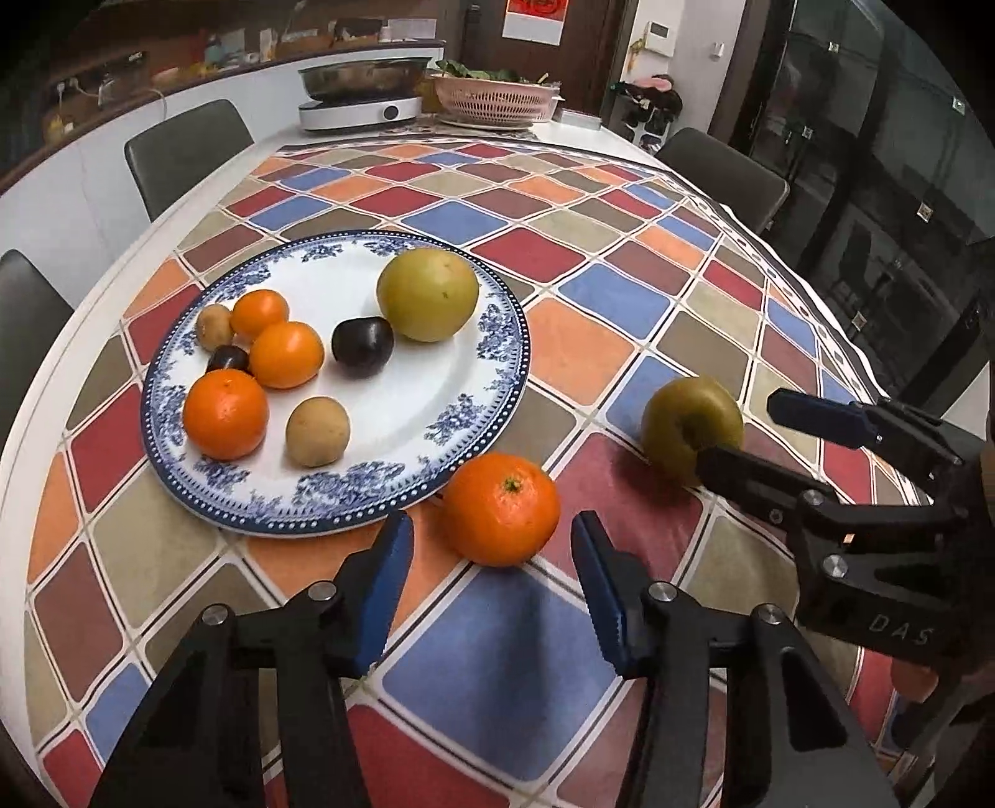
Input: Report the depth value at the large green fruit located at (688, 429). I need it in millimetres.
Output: 142 mm
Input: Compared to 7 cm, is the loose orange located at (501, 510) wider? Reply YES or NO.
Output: NO
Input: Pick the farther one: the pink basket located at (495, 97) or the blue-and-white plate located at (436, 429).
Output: the pink basket
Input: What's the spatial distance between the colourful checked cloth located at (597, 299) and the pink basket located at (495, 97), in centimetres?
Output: 52.3 cm
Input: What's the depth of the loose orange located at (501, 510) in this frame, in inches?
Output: 4.6 in
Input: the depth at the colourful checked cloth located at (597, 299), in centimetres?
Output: 24.2 cm
